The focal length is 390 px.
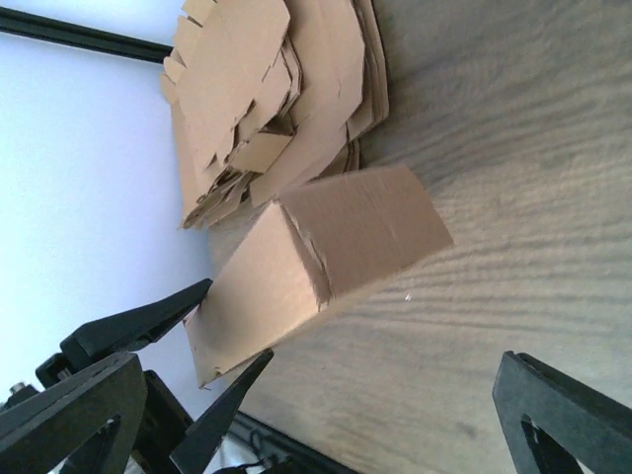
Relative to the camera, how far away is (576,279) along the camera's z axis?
0.251m

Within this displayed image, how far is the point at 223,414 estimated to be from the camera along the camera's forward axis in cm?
21.4

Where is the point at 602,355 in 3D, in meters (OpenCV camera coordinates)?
(0.183, 0.075, 0.242)

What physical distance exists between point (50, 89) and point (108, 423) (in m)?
0.804

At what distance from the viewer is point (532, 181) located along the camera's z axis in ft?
0.881

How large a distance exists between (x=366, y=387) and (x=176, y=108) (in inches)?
26.10

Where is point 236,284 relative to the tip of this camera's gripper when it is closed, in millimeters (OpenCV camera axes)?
(-43, -9, 110)

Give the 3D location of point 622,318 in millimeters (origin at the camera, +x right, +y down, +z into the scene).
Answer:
(188, 50, 232)

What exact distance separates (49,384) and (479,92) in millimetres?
344

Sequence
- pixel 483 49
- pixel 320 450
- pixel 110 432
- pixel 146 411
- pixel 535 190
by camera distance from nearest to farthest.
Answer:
pixel 110 432 < pixel 146 411 < pixel 535 190 < pixel 483 49 < pixel 320 450

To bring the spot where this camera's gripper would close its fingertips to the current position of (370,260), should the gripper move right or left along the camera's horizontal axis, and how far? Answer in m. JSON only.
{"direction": "right", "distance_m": 0.022}

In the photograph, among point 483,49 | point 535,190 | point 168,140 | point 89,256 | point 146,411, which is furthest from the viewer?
point 168,140

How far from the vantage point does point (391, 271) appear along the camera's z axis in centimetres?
16.0

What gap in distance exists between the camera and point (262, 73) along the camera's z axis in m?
0.516

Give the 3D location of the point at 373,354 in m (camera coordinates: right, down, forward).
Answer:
(0.063, 0.124, 0.407)

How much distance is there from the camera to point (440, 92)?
32.3cm

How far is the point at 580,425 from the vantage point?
0.066 meters

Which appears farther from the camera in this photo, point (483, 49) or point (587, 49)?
point (483, 49)

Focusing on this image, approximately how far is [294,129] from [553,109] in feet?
0.962

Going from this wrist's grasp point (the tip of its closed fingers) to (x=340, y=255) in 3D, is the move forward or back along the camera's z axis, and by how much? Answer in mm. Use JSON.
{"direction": "forward", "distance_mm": 60}

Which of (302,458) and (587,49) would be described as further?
(302,458)

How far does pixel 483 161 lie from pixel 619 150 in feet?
0.283

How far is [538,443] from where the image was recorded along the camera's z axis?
8.0 centimetres

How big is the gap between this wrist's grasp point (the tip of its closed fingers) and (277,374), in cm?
51.0

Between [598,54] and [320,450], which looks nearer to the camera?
[598,54]

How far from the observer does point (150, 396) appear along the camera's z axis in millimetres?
245

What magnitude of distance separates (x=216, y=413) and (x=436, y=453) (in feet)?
0.780
